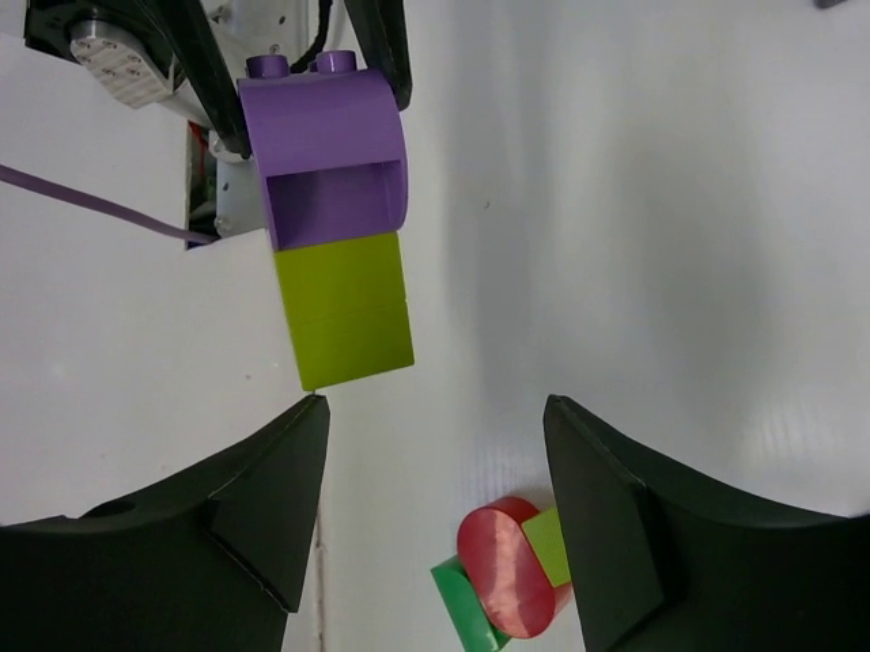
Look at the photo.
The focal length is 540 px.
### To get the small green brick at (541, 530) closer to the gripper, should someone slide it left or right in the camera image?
Left

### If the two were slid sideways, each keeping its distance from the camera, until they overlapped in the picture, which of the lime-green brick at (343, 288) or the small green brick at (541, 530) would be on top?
The lime-green brick

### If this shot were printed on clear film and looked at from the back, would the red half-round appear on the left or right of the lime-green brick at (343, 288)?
Left

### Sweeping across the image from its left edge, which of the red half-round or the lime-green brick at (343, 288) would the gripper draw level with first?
The lime-green brick

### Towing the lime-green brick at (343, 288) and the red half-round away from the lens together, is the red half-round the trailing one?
No

